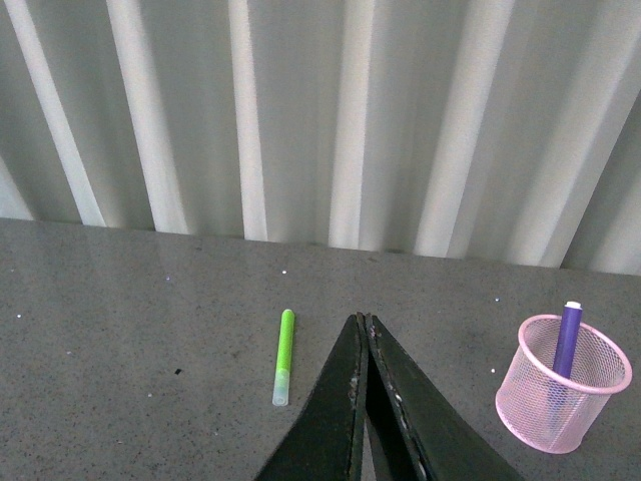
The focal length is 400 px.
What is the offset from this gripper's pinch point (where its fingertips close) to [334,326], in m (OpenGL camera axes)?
(0.009, -0.080, -0.406)

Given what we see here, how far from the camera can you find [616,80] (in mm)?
484

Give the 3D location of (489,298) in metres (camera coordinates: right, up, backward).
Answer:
(0.243, -0.074, -0.572)

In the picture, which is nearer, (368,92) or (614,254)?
(368,92)

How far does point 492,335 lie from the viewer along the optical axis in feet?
1.660

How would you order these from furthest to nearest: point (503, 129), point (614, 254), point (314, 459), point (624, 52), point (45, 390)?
point (614, 254) → point (503, 129) → point (624, 52) → point (45, 390) → point (314, 459)

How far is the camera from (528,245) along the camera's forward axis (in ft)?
2.105

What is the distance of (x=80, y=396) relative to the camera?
1.310 ft

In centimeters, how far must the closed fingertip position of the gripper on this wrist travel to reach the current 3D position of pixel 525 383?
32.9

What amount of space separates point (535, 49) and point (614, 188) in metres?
0.256

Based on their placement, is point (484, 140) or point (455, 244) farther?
point (455, 244)

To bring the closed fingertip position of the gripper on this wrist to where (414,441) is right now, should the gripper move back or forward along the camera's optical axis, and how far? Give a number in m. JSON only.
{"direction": "back", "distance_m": 0.041}

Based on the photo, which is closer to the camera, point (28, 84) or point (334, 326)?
point (334, 326)

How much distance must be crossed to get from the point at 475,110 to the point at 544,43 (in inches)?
4.50

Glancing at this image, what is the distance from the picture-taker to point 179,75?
0.557m

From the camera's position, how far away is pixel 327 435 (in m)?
0.061

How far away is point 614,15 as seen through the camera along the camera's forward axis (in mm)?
462

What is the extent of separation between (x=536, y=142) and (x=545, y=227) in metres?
0.131

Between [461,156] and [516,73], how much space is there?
121 mm

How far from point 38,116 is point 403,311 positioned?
0.624m

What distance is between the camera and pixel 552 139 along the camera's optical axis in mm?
564

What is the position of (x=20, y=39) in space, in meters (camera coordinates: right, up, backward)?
(-0.396, 0.273, -0.525)

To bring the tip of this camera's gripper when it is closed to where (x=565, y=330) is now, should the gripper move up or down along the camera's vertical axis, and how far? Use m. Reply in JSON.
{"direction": "down", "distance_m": 0.057}

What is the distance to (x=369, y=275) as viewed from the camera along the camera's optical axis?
0.610m

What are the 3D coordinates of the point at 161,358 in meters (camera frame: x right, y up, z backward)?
(-0.178, -0.126, -0.448)

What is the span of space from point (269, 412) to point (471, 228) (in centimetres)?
42.5

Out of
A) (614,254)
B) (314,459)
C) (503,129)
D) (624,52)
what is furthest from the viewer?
(614,254)
